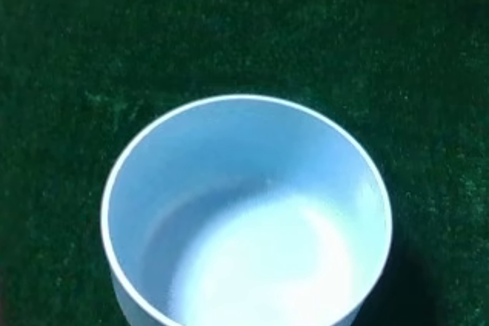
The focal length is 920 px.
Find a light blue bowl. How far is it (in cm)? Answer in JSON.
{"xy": [248, 234], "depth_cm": 42.2}
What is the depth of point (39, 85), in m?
0.464
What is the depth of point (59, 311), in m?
0.388
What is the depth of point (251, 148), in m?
0.422
